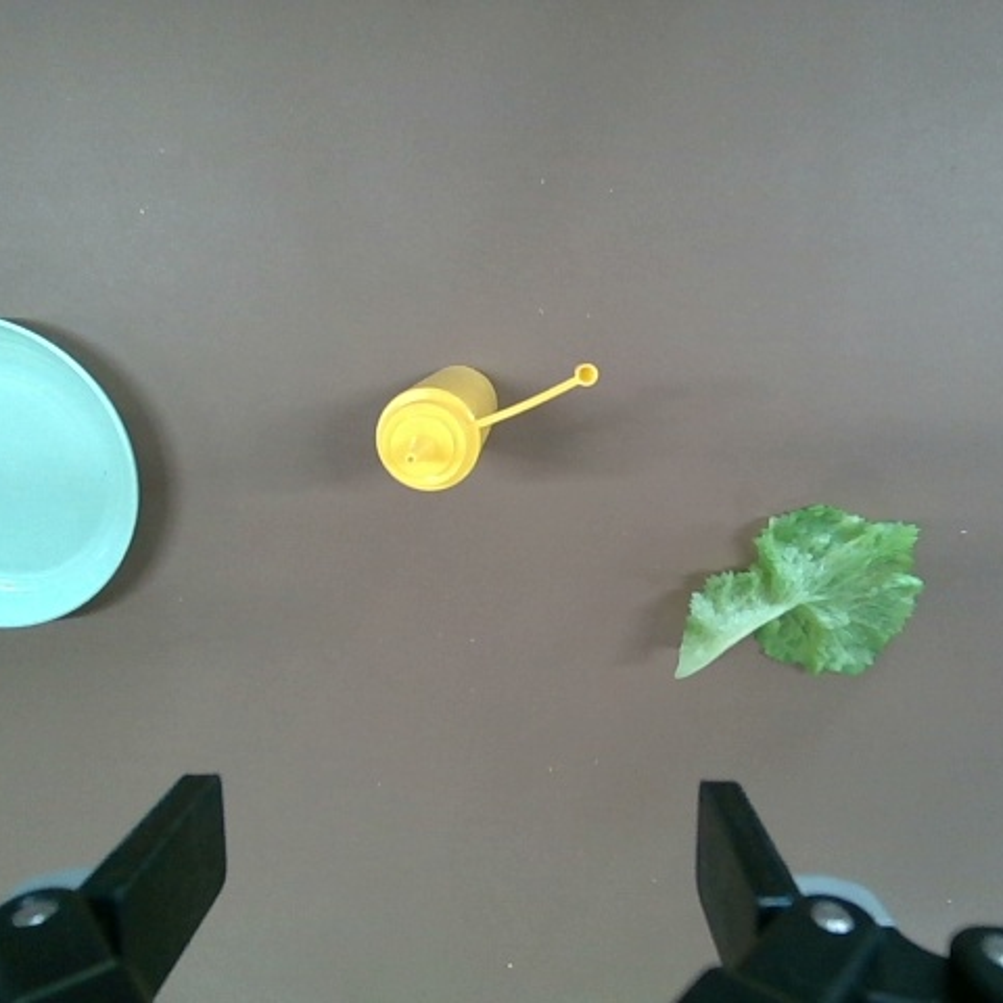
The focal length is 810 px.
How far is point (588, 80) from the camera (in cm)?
45.3
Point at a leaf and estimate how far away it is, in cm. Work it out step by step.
Pixel: (830, 590)
Opposite edges: (694, 593), (920, 588)
Size in the image = √((920 − 694)² + (593 − 588)²) = 226 px
Physical size ≈ 14.4 cm
Depth = focal length × physical size / size in the image = 810 × 14.4 / 226 = 51.6 cm
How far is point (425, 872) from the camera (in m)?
0.585
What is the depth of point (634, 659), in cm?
54.1
